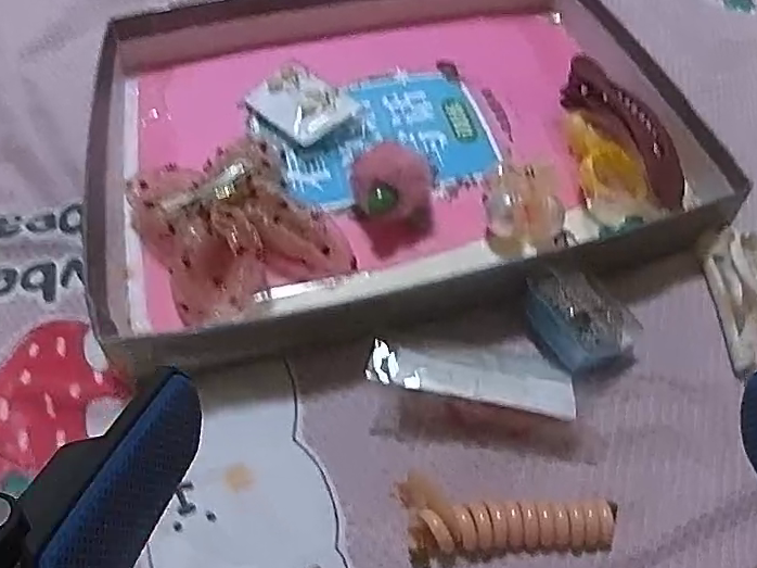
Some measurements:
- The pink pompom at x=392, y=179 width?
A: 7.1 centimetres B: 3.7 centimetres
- B
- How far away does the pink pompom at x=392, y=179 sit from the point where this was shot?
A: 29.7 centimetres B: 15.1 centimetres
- A
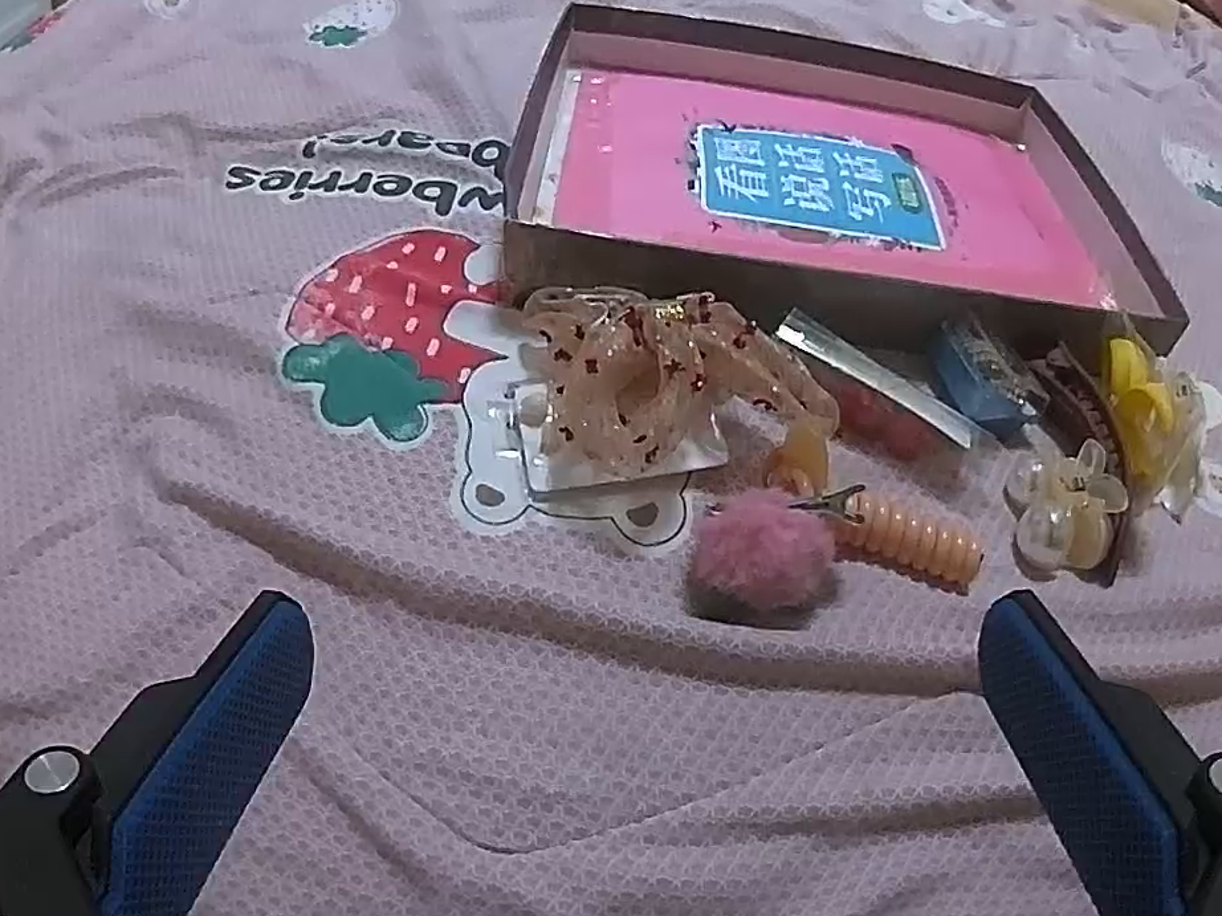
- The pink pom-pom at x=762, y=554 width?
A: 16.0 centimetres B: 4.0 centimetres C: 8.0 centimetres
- B
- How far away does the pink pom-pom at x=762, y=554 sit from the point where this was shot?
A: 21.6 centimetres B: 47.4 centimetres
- A
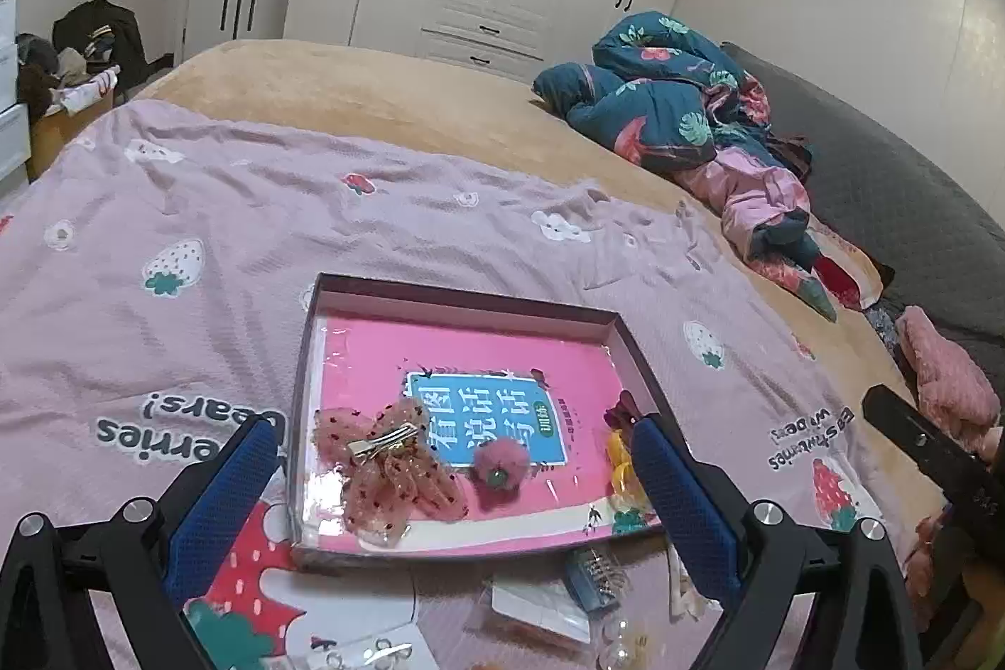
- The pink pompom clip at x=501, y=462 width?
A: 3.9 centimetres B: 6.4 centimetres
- A
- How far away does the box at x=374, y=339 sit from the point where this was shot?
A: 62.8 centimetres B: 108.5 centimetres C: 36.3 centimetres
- C
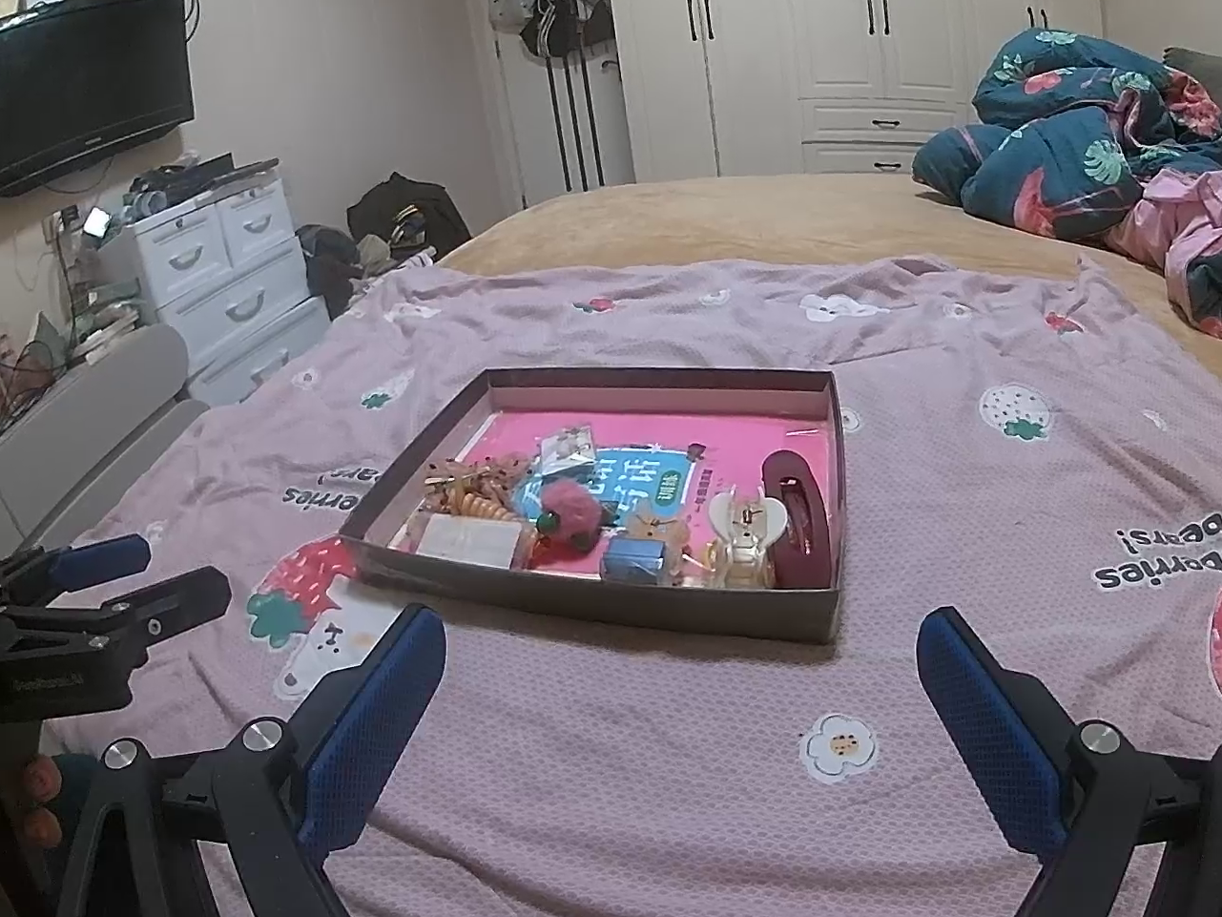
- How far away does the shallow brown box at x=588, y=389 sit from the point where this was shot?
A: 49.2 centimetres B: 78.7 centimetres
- A
